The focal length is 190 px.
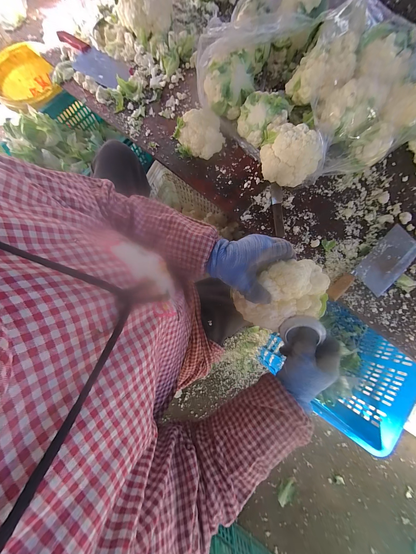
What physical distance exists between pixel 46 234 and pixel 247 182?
0.519m

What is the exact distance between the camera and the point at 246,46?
0.488 m

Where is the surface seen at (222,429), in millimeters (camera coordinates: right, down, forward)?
(21, 218, 278)

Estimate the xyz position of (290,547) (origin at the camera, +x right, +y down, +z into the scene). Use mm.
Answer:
(294, 961, 689)

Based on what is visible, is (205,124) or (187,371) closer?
(187,371)

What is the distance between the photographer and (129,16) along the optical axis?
0.593 m

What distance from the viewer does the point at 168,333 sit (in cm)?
22.9

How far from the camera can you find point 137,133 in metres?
0.599

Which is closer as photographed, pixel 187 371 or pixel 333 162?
pixel 187 371

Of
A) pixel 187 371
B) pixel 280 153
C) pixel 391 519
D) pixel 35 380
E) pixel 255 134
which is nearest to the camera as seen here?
pixel 35 380

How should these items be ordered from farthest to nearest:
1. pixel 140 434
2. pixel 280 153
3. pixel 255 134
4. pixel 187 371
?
pixel 255 134 → pixel 280 153 → pixel 187 371 → pixel 140 434

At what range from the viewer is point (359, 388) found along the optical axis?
0.668 meters

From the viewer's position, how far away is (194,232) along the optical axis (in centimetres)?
28.1

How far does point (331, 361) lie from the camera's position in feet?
0.896

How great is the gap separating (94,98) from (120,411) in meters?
0.883

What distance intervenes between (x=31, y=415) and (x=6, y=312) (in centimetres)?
5.8

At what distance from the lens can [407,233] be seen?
49.8 cm

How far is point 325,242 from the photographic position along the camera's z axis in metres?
0.520

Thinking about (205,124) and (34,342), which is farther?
(205,124)

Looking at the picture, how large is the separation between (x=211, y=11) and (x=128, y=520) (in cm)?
125.2

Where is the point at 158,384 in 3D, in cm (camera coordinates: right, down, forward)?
(-6.7, 14.8, 26.7)

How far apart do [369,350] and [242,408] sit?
709 millimetres

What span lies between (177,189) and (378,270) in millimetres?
716
